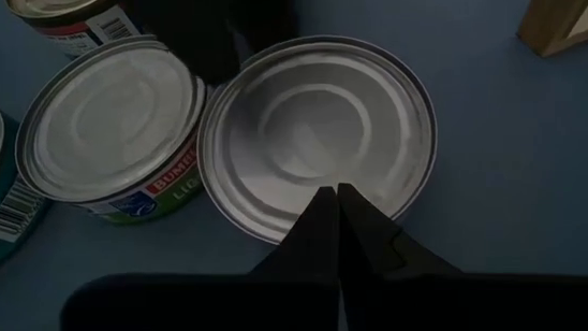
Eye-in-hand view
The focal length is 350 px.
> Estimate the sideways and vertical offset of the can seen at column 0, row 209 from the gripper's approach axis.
0.145 m left, 0.027 m down.
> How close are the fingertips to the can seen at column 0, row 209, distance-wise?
0.153 m.
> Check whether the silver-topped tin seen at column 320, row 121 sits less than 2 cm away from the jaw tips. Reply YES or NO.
NO.
